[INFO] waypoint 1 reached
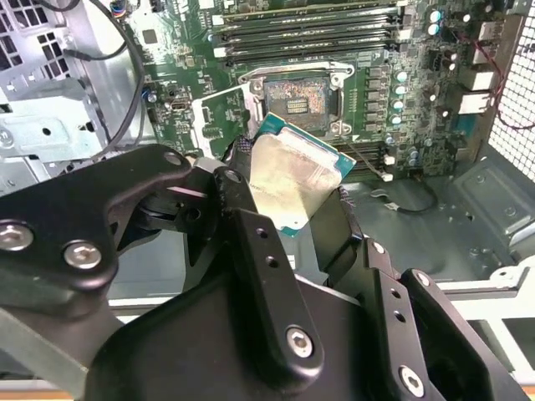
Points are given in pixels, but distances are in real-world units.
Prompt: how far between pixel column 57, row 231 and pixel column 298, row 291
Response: 5.0 cm.

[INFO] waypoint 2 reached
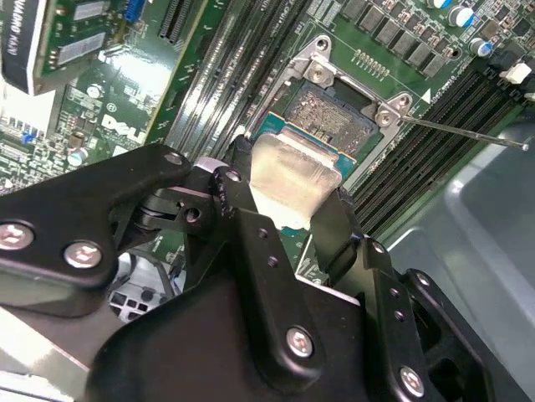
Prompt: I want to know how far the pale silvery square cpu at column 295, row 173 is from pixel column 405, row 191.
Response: 10.5 cm.

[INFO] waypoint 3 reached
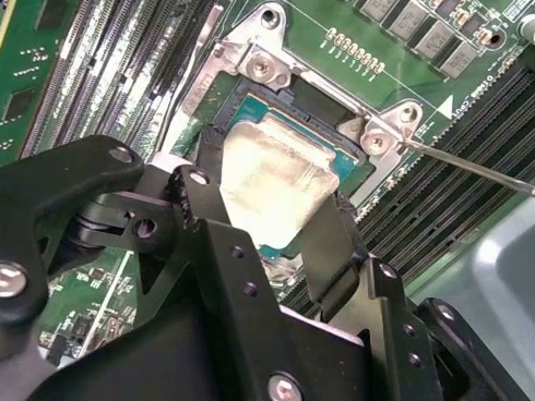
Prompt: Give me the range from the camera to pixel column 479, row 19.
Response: 13.2 cm.

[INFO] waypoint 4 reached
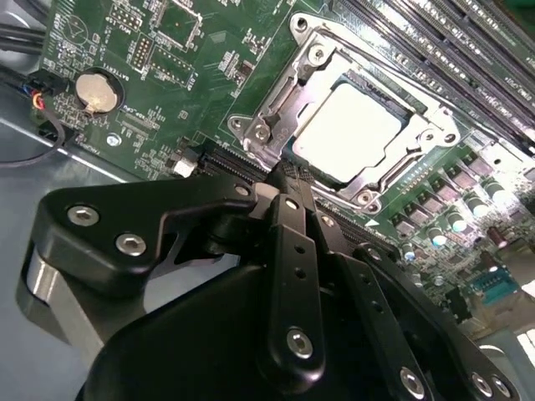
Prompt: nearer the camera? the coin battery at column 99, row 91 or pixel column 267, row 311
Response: Pixel column 267, row 311.

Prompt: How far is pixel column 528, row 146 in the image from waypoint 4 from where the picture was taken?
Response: 16.2 cm.

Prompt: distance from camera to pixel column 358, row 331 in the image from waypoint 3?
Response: 10.1 cm.

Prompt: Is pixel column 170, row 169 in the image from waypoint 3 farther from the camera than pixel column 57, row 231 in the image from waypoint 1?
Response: Yes.

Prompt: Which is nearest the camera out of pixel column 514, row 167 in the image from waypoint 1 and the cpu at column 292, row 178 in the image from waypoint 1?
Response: The cpu at column 292, row 178 in the image from waypoint 1.

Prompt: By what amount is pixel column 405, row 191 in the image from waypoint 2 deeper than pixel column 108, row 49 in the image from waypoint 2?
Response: 4.6 cm.

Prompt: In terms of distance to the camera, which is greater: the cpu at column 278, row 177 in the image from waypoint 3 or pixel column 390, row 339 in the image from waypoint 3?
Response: The cpu at column 278, row 177 in the image from waypoint 3.

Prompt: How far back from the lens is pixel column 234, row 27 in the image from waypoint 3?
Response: 13.0 cm.

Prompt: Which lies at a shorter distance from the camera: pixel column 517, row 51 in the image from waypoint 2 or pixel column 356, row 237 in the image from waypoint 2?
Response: Pixel column 356, row 237 in the image from waypoint 2.

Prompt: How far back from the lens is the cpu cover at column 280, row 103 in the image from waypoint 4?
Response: 15.8 cm.

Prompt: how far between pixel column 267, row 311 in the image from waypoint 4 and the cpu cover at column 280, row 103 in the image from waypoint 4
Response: 11.3 cm.

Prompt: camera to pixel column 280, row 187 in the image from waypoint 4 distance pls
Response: 13.9 cm.

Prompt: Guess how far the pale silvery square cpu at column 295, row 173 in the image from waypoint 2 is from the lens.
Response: 14.5 cm.

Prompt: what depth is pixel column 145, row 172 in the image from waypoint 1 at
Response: 9.1 cm.

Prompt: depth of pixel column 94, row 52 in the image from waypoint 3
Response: 13.0 cm.

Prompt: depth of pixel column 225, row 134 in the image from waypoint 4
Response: 17.6 cm.

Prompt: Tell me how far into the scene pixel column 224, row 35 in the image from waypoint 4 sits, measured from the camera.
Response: 14.7 cm.

